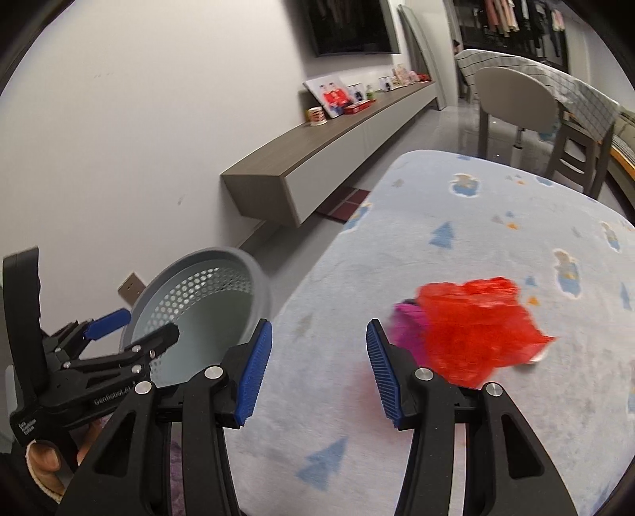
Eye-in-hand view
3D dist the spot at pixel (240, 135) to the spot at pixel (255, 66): 33.5 cm.
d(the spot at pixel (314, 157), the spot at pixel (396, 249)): 57.7 cm.
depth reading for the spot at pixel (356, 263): 29.6 cm.
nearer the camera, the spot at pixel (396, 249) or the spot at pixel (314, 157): The spot at pixel (396, 249).
